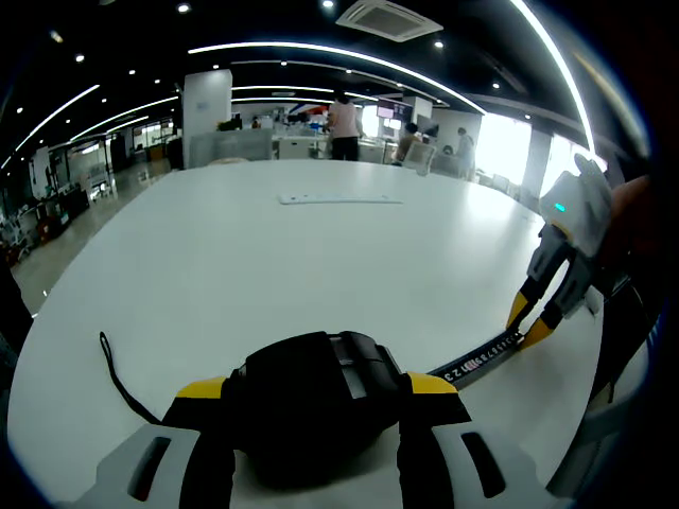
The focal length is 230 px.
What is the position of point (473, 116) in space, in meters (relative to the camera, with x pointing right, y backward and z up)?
(3.799, -3.947, 3.970)

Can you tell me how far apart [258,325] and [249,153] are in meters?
1.086

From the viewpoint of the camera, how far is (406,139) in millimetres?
2647

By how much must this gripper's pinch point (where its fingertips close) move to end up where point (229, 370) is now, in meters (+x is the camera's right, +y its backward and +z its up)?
(-0.079, -0.034, -0.020)

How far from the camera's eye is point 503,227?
1.725 feet

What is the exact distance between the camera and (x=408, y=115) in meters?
3.047

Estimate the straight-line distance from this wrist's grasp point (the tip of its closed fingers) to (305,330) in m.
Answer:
0.081

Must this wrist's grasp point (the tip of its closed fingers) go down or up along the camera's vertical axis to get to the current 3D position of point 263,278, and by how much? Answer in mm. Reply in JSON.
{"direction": "up", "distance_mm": 48}

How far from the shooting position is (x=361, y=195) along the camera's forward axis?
1.763 ft

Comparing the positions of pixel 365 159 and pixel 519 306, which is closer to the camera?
pixel 519 306

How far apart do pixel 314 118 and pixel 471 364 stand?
5791mm

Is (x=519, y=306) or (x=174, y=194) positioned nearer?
(x=519, y=306)

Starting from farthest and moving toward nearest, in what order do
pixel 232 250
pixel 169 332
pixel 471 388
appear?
pixel 232 250 → pixel 169 332 → pixel 471 388

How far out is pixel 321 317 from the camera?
206 millimetres

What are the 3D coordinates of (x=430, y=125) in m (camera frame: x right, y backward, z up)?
(2.174, -3.737, 3.032)

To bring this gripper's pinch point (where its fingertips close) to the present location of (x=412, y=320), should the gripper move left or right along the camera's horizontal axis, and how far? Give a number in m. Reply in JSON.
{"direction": "right", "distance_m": 0.081}

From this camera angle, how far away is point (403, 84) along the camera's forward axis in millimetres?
4093

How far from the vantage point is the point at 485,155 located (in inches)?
158.15

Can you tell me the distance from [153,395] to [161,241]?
10.35 inches

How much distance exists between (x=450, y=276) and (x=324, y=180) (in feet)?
1.565

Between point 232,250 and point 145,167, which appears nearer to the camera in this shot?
point 232,250

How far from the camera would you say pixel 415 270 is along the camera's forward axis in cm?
28.4

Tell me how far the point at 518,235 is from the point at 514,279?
34.1 centimetres

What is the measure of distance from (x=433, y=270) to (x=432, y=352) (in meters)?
0.141

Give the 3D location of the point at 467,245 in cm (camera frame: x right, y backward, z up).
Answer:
(26.7, -37.2, 4.4)

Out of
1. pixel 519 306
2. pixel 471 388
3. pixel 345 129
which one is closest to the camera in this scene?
pixel 471 388

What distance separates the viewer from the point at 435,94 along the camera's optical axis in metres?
4.158
